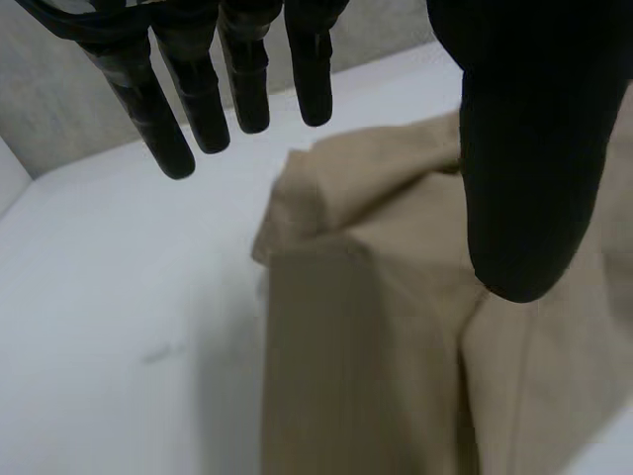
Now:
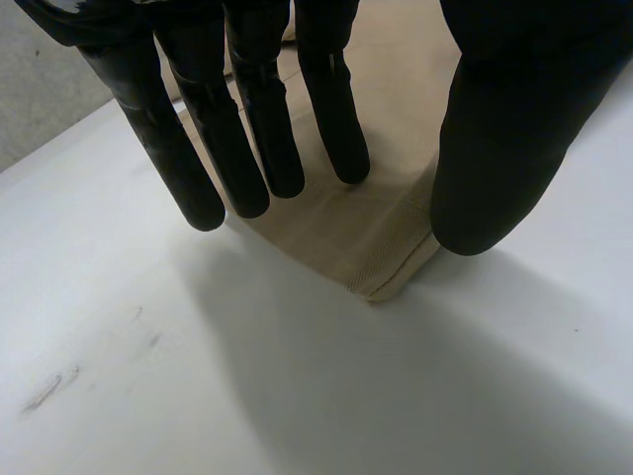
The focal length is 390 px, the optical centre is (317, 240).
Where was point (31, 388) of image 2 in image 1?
[148, 347]
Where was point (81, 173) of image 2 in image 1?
[205, 176]
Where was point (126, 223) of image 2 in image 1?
[232, 243]
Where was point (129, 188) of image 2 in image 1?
[240, 211]
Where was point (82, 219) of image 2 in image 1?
[200, 223]
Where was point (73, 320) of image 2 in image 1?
[182, 308]
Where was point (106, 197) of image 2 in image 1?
[221, 211]
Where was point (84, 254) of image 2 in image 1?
[197, 257]
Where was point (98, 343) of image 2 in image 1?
[196, 334]
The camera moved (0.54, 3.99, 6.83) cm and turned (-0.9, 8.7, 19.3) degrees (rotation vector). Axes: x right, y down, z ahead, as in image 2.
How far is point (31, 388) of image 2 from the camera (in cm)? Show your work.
Match in image 1: (148, 347)
Lens distortion: small
With the camera's turn undone = (148, 347) rotated by (0.9, -8.7, -19.3) degrees = (123, 412)
Disparity in x = 123 - 31 = 92 px
Pixels from centre = 123 - 317 = -194 px
Depth = (focal length × move right - pixels from centre × move ahead) / disparity = (390 × 0.54 - (-194) × 6.83) / 92 = (210.6 - (-1325.02)) / 92 = 1535.62 / 92 = 16.7 cm
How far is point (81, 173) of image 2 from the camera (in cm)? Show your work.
Match in image 1: (205, 176)
Lens distortion: small
With the camera's turn undone = (205, 176) rotated by (0.9, -8.7, -19.3) degrees = (121, 219)
Disparity in y = 219 - 173 = 46 px
Pixels from centre = 219 - 240 = -21 px
Depth = (focal length × move down - pixels from centre × move ahead) / disparity = (390 × 3.99 - (-21) × 6.83) / 46 = (1556.1 - (-143.43)) / 46 = 1699.53 / 46 = 36.9 cm
